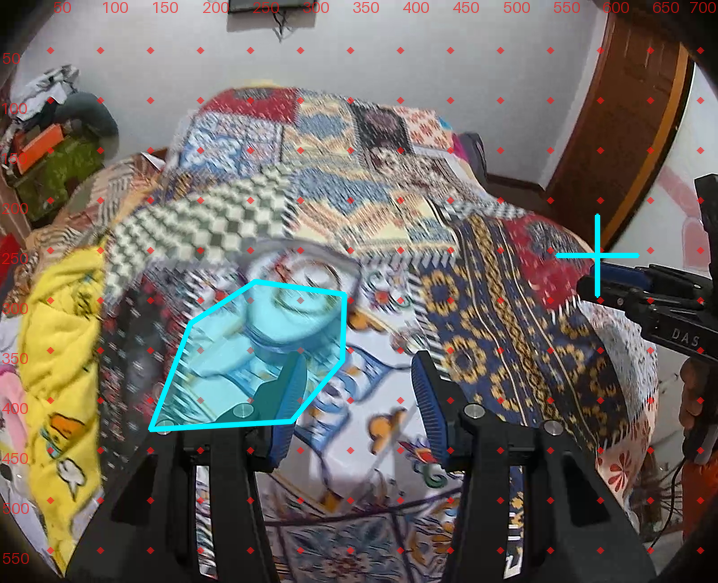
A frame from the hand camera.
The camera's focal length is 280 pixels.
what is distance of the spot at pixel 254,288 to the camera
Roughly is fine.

20 cm

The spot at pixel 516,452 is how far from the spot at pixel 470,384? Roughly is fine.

15 cm

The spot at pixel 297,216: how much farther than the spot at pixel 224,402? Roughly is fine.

11 cm

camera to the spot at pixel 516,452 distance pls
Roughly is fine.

6 cm

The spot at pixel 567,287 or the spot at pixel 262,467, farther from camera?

the spot at pixel 567,287

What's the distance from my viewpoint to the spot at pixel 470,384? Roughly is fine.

20 cm

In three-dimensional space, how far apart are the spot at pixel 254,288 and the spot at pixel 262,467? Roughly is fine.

16 cm

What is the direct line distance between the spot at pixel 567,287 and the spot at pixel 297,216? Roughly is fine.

31 cm

